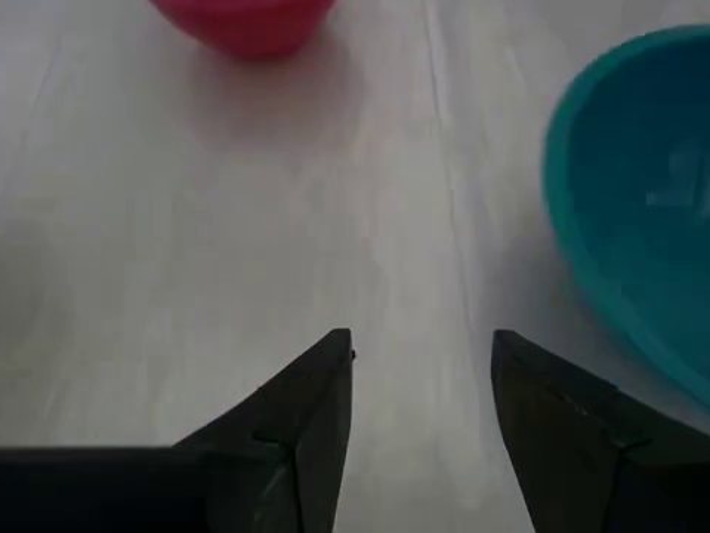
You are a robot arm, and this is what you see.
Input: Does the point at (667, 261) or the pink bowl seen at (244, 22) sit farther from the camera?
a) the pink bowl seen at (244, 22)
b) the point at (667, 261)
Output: a)
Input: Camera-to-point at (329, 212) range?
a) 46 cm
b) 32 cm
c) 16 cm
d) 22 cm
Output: d)
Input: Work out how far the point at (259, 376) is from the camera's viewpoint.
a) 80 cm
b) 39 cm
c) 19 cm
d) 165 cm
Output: c)
